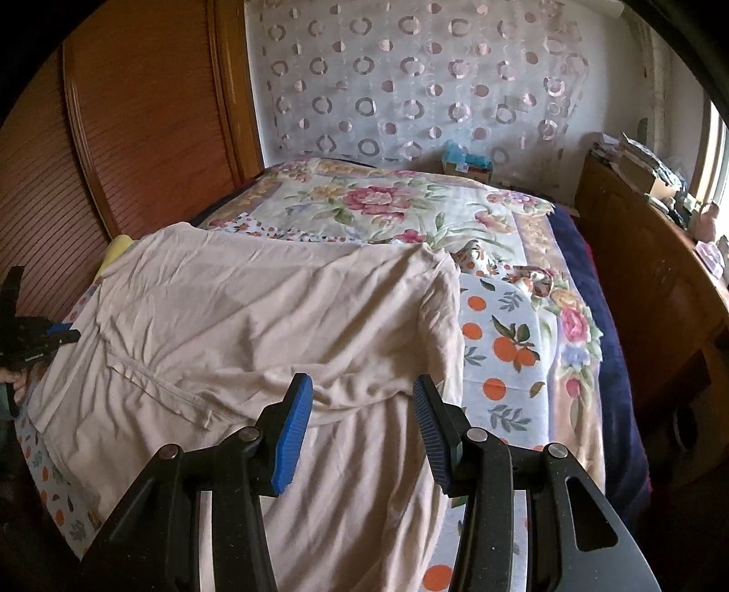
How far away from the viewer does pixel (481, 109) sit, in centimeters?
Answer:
141 centimeters.
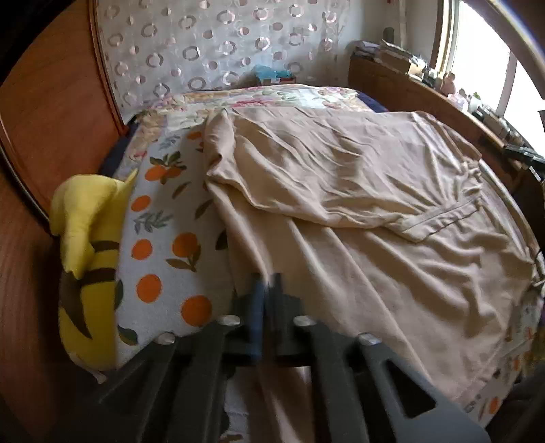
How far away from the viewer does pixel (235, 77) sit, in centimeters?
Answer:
152 centimeters.
